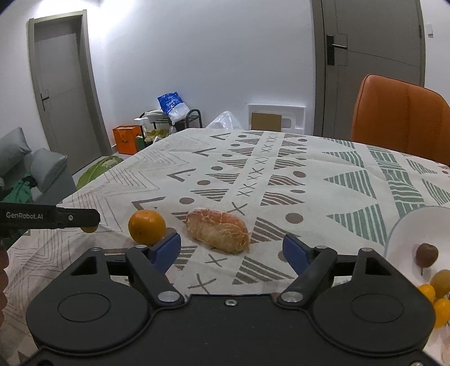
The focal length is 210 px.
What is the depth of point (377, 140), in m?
0.490
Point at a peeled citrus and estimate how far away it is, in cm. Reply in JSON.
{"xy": [218, 230], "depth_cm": 19.5}
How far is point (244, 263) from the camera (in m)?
0.176
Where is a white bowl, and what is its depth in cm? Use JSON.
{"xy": [405, 225], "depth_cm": 13.9}
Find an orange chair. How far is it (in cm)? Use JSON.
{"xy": [399, 118], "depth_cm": 48.0}
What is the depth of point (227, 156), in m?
0.355
